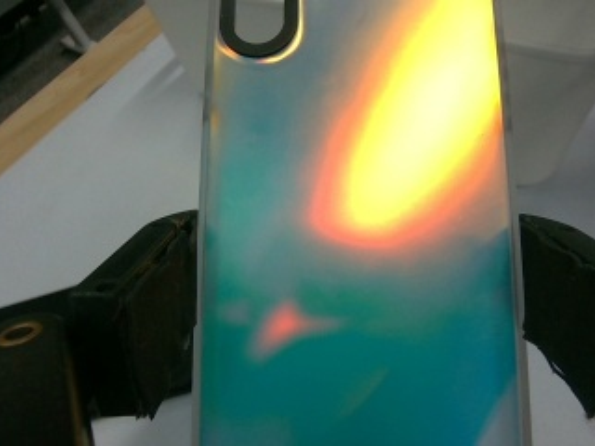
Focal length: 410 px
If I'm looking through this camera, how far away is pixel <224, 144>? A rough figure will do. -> It's 0.09 meters away.
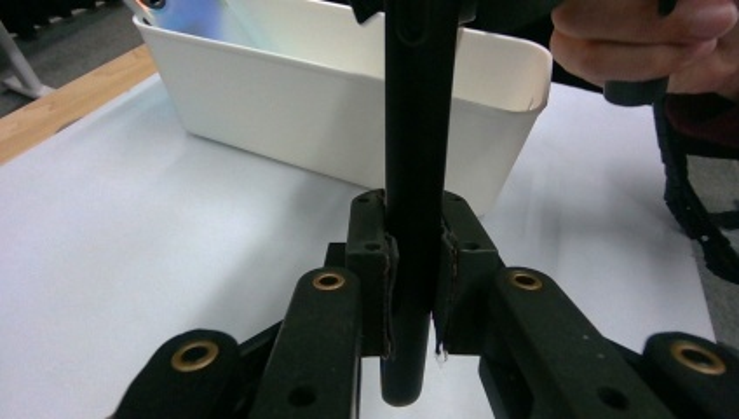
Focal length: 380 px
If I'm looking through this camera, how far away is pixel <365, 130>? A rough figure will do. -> It's 0.24 meters away.
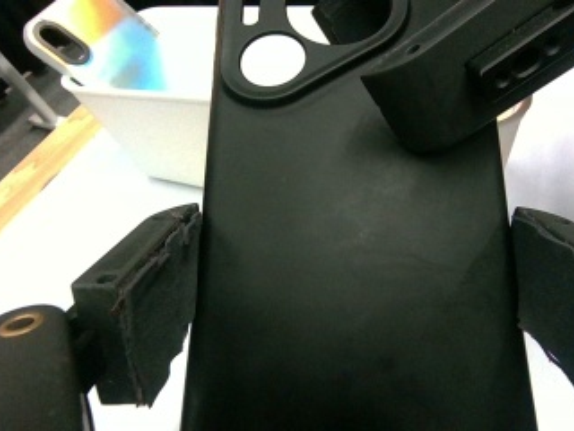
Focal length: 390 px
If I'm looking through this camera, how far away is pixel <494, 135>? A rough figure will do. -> It's 0.09 meters away.
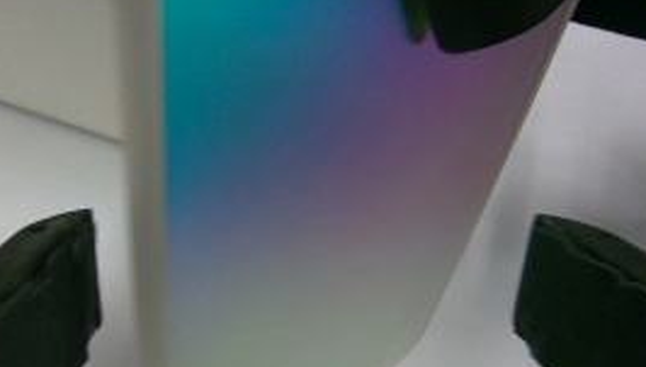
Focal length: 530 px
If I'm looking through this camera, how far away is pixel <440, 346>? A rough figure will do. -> It's 0.22 meters away.
